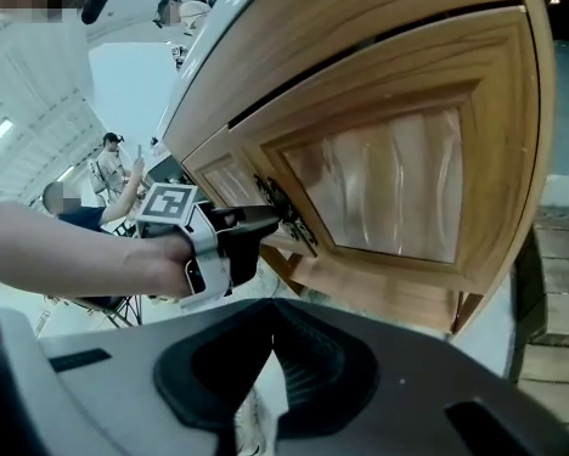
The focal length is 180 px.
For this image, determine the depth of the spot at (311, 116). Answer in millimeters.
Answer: 138 mm, roughly.
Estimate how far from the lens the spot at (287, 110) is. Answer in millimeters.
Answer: Somewhere near 144 mm.
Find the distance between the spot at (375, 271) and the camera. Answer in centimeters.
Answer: I'd say 27.3 cm.
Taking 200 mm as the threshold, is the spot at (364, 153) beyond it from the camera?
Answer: No.
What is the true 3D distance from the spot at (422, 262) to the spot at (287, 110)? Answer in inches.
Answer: 9.3 in
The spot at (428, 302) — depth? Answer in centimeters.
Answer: Around 39.8 cm.
